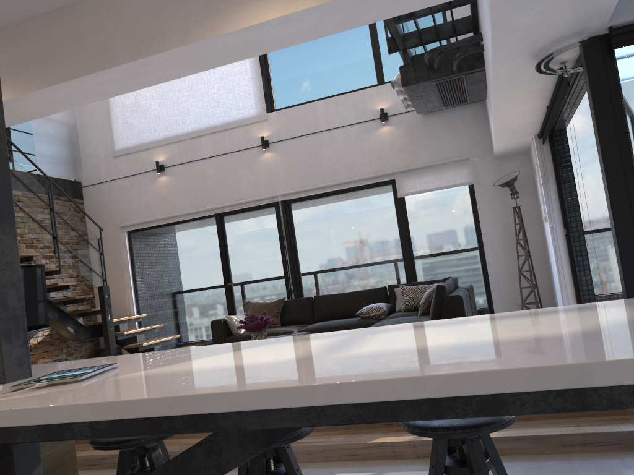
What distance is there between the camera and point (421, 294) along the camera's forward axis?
242 inches

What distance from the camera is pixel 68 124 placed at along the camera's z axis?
8.53 metres

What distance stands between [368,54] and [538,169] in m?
2.88

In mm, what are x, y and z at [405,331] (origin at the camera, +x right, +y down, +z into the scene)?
(234, 226, 1455)

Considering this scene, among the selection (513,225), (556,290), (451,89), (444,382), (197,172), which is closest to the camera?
(444,382)

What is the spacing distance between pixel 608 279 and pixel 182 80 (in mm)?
6627

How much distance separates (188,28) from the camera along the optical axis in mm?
2942

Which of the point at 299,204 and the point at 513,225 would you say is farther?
the point at 299,204

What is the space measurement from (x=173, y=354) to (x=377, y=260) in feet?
18.7

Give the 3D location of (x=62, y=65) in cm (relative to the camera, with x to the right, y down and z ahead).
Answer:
(-148, -105, 320)

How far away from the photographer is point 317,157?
748 cm

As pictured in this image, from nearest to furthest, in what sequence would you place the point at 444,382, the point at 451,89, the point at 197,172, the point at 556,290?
the point at 444,382, the point at 451,89, the point at 556,290, the point at 197,172

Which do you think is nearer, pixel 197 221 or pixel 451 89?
pixel 451 89

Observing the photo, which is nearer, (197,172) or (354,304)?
(354,304)

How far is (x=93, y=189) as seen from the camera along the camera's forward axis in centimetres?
863

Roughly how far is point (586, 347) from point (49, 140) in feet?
28.3

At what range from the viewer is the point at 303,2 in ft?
8.99

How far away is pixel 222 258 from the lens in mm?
7959

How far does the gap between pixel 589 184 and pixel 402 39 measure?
40.0 metres

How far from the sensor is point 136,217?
837 cm

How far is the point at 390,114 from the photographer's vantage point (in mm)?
7172

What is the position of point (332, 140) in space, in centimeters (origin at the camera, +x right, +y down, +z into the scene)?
(21, -143, 742)

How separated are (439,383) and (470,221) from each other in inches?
250
